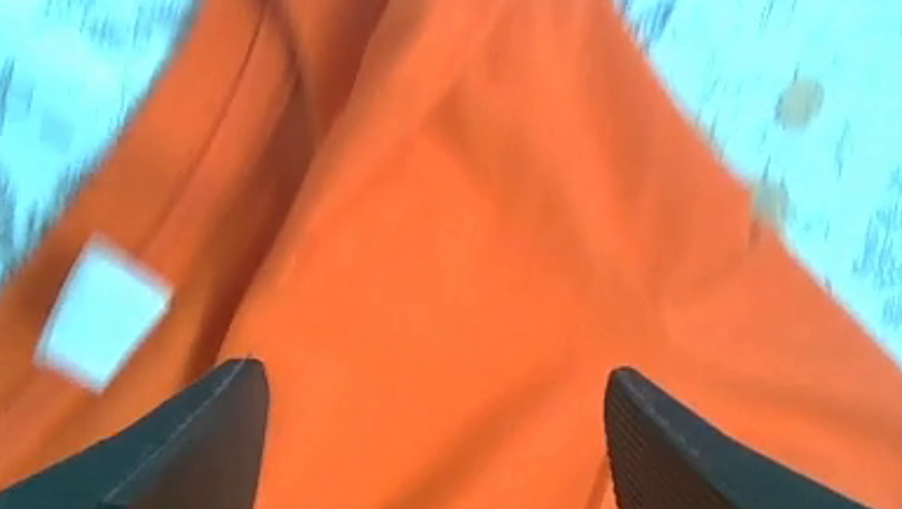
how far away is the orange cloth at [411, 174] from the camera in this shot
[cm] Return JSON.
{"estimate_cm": 22.0}
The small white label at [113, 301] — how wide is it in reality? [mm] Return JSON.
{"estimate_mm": 20}
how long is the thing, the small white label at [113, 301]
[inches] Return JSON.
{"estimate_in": 1.1}
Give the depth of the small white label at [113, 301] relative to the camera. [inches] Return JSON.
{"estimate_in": 8.0}
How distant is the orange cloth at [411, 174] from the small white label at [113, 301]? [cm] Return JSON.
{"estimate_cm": 7.4}
